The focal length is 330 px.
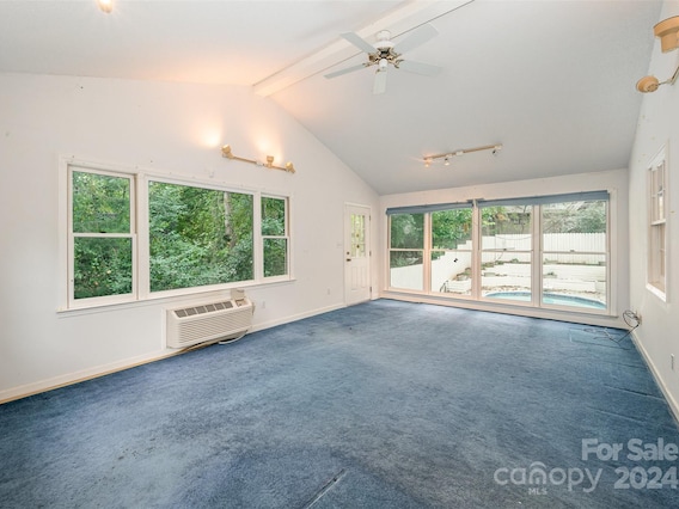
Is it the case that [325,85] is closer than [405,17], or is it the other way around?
[405,17]

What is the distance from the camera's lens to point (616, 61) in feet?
10.7

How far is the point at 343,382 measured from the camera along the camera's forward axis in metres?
2.97

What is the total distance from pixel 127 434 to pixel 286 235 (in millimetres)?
3416

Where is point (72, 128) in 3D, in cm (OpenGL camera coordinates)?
(-247, 116, -289)

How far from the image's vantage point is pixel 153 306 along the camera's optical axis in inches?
138

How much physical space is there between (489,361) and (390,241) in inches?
162

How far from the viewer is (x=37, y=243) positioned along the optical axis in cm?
268

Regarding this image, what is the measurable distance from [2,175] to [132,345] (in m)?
1.88

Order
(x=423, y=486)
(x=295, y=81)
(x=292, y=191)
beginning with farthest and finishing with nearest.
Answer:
(x=292, y=191)
(x=295, y=81)
(x=423, y=486)

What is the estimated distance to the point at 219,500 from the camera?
1597 mm

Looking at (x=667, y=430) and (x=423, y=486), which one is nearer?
(x=423, y=486)

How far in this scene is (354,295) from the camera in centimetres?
662

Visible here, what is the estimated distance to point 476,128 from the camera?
4.57 meters

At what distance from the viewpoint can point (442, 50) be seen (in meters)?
3.44

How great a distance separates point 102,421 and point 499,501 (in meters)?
2.57

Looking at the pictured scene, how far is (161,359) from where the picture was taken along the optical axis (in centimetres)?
350

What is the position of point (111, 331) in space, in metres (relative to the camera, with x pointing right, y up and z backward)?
(-2.29, -0.77, -3.16)

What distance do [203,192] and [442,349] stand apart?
3501mm

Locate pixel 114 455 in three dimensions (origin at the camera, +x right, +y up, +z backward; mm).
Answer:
(-1365, -1218, -1904)

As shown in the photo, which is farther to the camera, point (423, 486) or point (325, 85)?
point (325, 85)

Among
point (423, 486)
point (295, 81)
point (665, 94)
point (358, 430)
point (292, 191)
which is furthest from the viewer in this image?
point (292, 191)

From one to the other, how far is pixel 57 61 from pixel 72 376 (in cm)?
272
